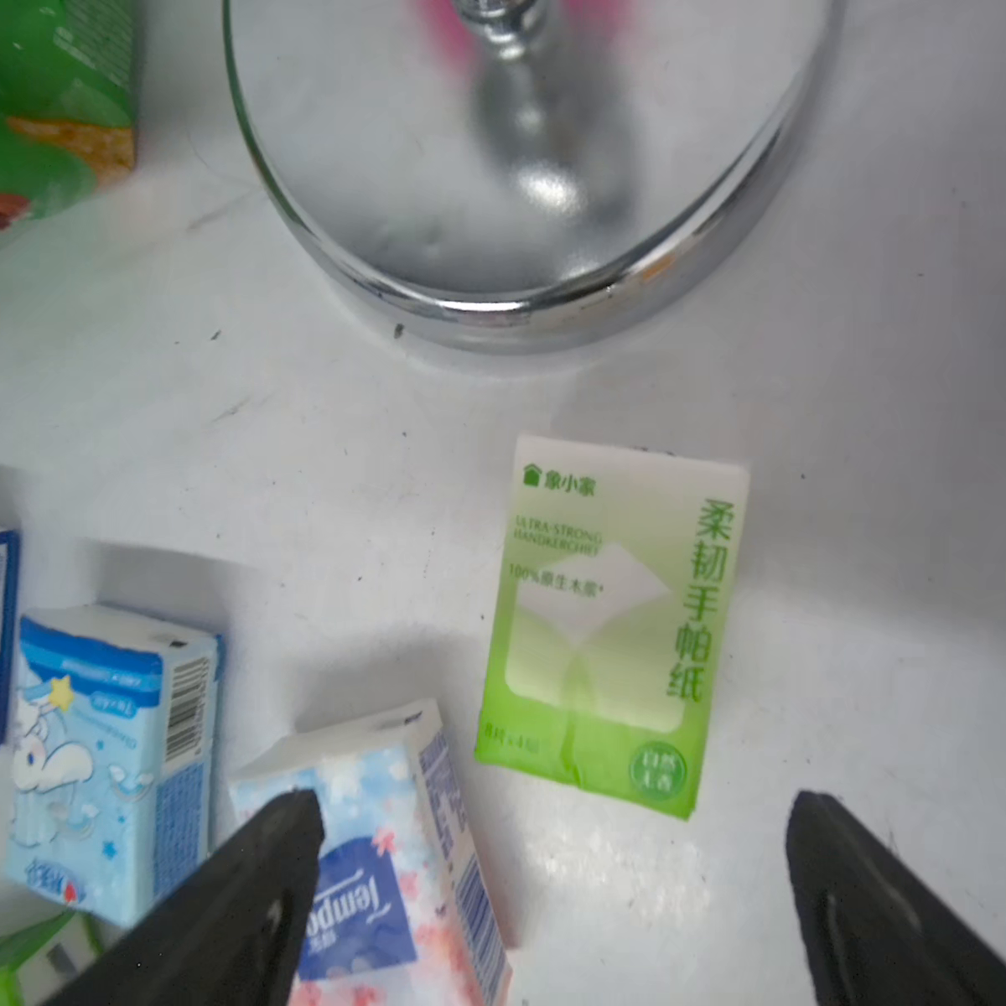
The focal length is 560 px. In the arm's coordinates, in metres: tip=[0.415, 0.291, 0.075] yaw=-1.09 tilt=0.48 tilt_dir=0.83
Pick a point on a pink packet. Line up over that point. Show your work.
Pink packet: at (380, 872)
Where the gripper would land: (582, 745)
Gap right in the picture: about -0.051 m
Gap up in the picture: about -0.034 m
Picture right, in the arm's axes = (cos(yaw), sin(yaw)) = (cos(-1.09), sin(-1.09)) = (0.462, -0.887)
Picture up, in the arm's axes = (-sin(yaw), cos(yaw)) = (0.887, 0.462)
Move = gap right * picture right + gap up * picture up = -0.051 * (0.462, -0.887) + (-0.034) * (0.887, 0.462) = (-0.054, 0.030) m
Goal = tip + move = (0.415, 0.291) + (-0.054, 0.030) = (0.361, 0.321) m
Length of the move = sqrt((-0.054)^2 + 0.030^2) = 0.062 m
Lined up to begin with (within 0.02 m)? 0.062 >= 0.02, so no
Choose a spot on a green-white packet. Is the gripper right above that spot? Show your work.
Green-white packet: at (608, 626)
Where the gripper would land: (582, 745)
Gap right in the picture: about 0.005 m
Gap up in the picture: about 0.025 m
Picture right, in the arm's axes = (cos(yaw), sin(yaw)) = (cos(-1.09), sin(-1.09)) = (0.462, -0.887)
Picture up, in the arm's axes = (-sin(yaw), cos(yaw)) = (0.887, 0.462)
Move = gap right * picture right + gap up * picture up = 0.005 * (0.462, -0.887) + 0.025 * (0.887, 0.462) = (0.024, 0.007) m
Goal = tip + move = (0.415, 0.291) + (0.024, 0.007) = (0.439, 0.298) m
Length of the move = sqrt(0.024^2 + 0.007^2) = 0.025 m
Lined up (within 0.02 m)? 0.025 >= 0.02, so no
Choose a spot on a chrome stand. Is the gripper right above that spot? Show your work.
Chrome stand: at (521, 261)
Where the gripper would land: (582, 745)
Gap right in the picture: about -0.016 m
Gap up in the picture: about 0.103 m
Picture right, in the arm's axes = (cos(yaw), sin(yaw)) = (cos(-1.09), sin(-1.09)) = (0.462, -0.887)
Picture up, in the arm's axes = (-sin(yaw), cos(yaw)) = (0.887, 0.462)
Move = gap right * picture right + gap up * picture up = -0.016 * (0.462, -0.887) + 0.103 * (0.887, 0.462) = (0.084, 0.062) m
Goal = tip + move = (0.415, 0.291) + (0.084, 0.062) = (0.499, 0.353) m
Length of the move = sqrt(0.084^2 + 0.062^2) = 0.104 m
Lined up (within 0.02 m)? 0.104 >= 0.02, so no
